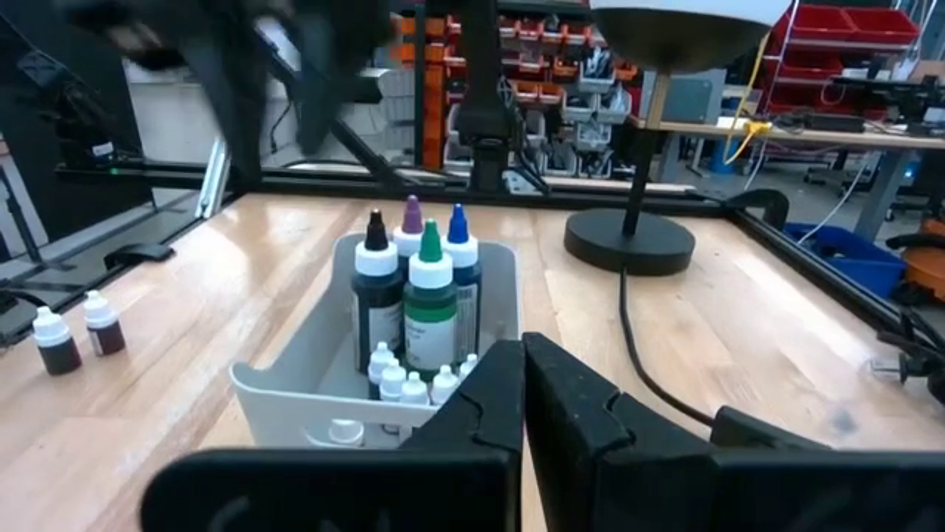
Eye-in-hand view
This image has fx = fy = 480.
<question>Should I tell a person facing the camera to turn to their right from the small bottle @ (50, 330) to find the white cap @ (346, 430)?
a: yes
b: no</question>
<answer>b</answer>
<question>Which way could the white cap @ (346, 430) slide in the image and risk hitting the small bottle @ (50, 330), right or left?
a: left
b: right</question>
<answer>a</answer>
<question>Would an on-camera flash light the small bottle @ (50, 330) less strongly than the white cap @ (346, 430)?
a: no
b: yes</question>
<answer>b</answer>
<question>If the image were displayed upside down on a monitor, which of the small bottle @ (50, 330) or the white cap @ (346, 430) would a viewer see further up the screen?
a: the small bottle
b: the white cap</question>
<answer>b</answer>
